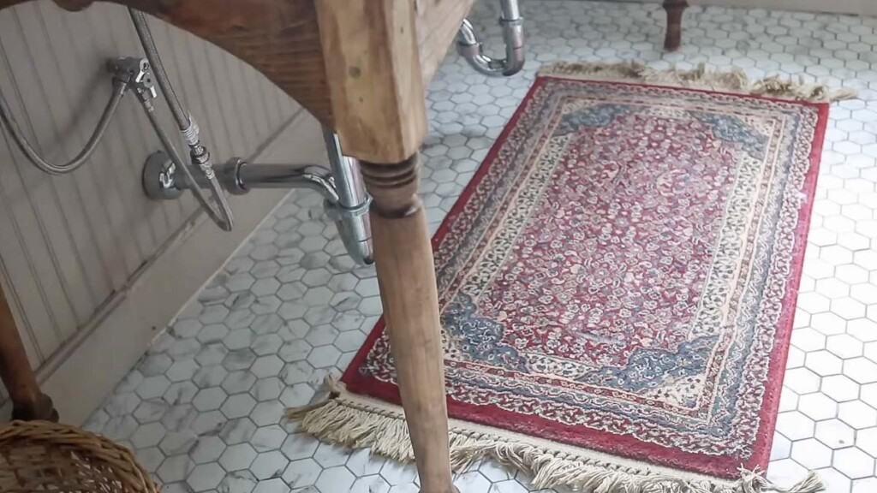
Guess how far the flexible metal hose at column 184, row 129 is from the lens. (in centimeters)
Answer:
approximately 171.5 cm
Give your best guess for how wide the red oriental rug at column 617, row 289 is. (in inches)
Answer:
approximately 26.3 in
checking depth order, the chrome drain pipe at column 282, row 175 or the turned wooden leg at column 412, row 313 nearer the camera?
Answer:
the turned wooden leg
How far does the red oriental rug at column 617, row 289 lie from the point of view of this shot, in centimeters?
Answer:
approximately 191.1 cm
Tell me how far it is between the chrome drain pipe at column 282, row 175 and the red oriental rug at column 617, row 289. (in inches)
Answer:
approximately 20.0 in
